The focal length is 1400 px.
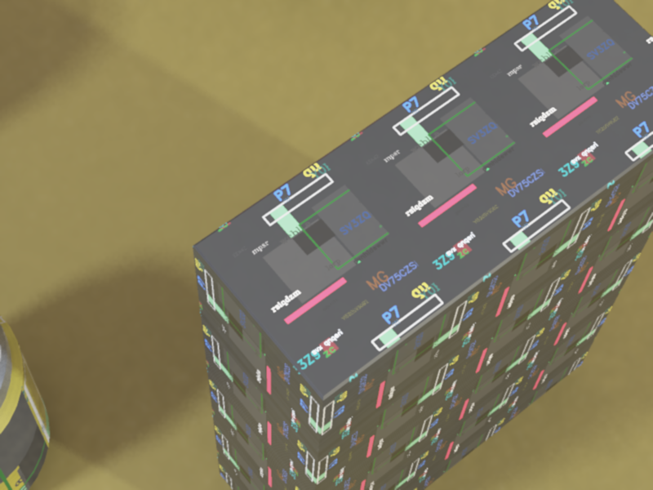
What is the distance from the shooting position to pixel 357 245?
1.368 ft

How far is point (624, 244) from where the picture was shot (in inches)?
20.08

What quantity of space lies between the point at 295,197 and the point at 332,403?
6.4 centimetres

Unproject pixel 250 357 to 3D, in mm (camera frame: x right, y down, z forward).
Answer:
(-24, 35, 439)

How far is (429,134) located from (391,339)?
0.230 feet

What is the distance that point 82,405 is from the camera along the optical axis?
63.2 cm

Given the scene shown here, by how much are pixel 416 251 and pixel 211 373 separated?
0.120 metres

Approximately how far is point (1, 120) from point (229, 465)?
0.225 meters

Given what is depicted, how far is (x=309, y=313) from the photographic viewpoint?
407mm

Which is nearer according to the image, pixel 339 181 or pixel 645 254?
pixel 339 181

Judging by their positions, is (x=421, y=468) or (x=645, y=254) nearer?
(x=421, y=468)

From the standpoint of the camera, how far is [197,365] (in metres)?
0.643

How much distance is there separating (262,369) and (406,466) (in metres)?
0.137

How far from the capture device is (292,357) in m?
0.401

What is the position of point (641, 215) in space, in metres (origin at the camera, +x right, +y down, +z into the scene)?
(0.110, -0.010, 0.492)

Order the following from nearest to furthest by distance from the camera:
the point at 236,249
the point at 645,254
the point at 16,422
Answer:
the point at 236,249
the point at 16,422
the point at 645,254

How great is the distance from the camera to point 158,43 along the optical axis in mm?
720

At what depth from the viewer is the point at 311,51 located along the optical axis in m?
0.721

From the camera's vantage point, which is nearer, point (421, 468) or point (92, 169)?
point (421, 468)

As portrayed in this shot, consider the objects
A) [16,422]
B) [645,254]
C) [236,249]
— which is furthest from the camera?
[645,254]

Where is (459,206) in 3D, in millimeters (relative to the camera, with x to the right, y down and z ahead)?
(40, -12, 424)

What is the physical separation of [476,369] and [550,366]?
0.105m

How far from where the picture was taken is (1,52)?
0.714m
